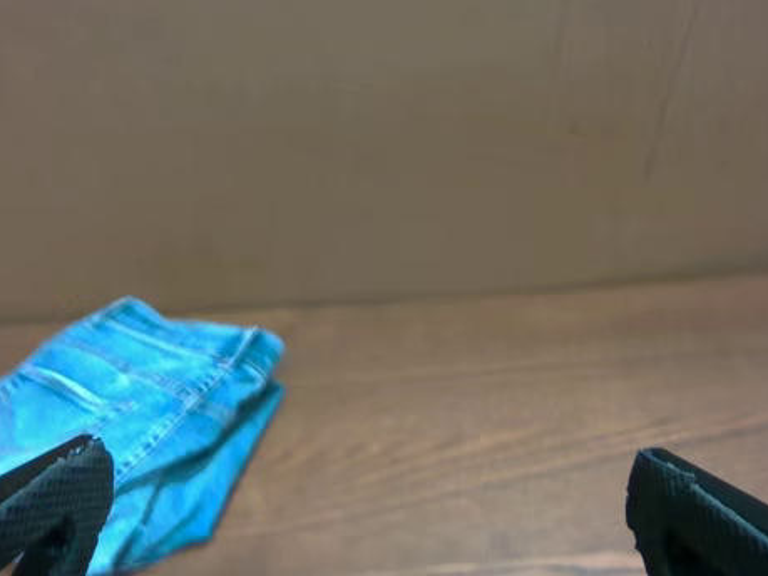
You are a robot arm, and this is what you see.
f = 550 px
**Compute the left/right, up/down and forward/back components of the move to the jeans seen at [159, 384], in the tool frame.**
17.3 centimetres to the left, 19.9 centimetres down, 28.4 centimetres forward.

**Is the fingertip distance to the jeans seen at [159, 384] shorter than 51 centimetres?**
Yes.

